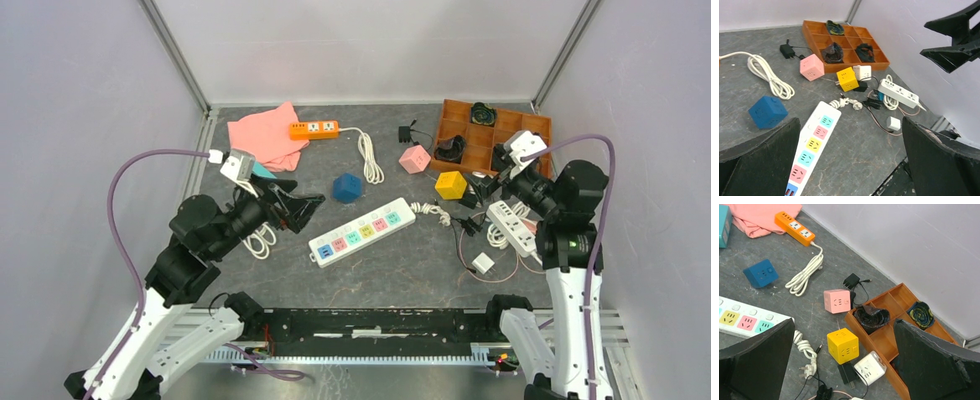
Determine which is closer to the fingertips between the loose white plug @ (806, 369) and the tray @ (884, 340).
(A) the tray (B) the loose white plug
(B)
